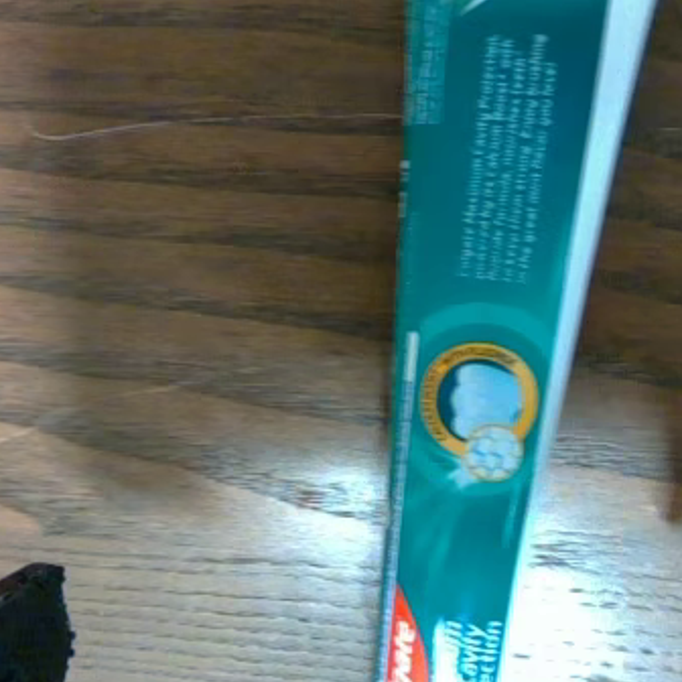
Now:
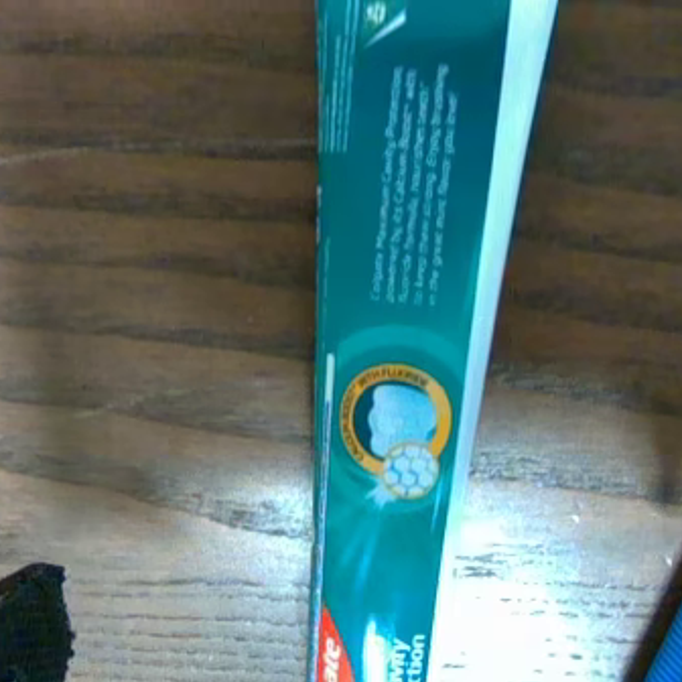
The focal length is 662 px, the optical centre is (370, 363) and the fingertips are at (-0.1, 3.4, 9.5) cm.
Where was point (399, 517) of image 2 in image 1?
[479, 500]
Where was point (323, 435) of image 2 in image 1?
[403, 415]
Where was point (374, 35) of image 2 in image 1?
[469, 3]
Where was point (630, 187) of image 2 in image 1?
out of view
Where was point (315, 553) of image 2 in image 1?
[389, 535]
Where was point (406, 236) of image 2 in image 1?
[498, 211]
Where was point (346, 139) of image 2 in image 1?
[435, 110]
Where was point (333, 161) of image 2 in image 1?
[422, 134]
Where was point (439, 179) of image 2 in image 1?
[534, 152]
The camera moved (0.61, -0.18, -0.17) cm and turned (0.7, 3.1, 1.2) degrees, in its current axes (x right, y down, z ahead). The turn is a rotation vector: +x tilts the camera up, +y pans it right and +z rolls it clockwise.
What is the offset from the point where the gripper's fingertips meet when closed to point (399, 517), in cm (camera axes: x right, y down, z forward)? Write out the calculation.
In image 1: (479, 500)
Lens distortion: small
With the camera's turn undone = (479, 500) rotated by (-0.7, -3.1, -1.2) degrees = (446, 505)
Disparity in x = 446 - 399 = 47 px
Pixels from centre = 446 - 370 = 76 px
Depth = (focal length * move right - pixels from centre * move ahead) / disparity = (662 * 0.61 - 76 * (-0.17)) / 47 = (403.82 - (-12.92)) / 47 = 416.74 / 47 = 8.9 cm
Right of the camera = (x - centre x) * depth / focal length = (399 - 370) * 8.9 / 662 = 0.4 cm
Down from the camera = (y - centre y) * depth / focal length = (517 - 363) * 8.9 / 662 = 2.1 cm
From the fingertips = (right, down, depth) - fingertips = (0.4, 2.1, 8.9) - (-0.1, 3.4, 9.5) = (0.5, -1.3, -0.6) cm
Is that point where the fingertips would close? maybe
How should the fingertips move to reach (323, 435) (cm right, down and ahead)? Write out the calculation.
In image 1: (403, 415)
Lens distortion: small
With the camera's turn undone = (403, 415) rotated by (-0.7, -3.1, -1.2) degrees = (368, 423)
Disparity in x = 368 - 323 = 45 px
Pixels from centre = 368 - 370 = -2 px
Depth = (focal length * move right - pixels from centre * move ahead) / disparity = (662 * 0.61 - (-2) * (-0.17)) / 45 = (403.82 - 0.34) / 45 = 403.48 / 45 = 9.0 cm
Right of the camera = (x - centre x) * depth / focal length = (323 - 370) * 9.0 / 662 = -0.6 cm
Down from the camera = (y - centre y) * depth / focal length = (435 - 363) * 9.0 / 662 = 1.0 cm
From the fingertips = (right, down, depth) - fingertips = (-0.6, 1.0, 9.0) - (-0.1, 3.4, 9.5) = (-0.5, -2.4, -0.5) cm
Is that point where the fingertips would close? no
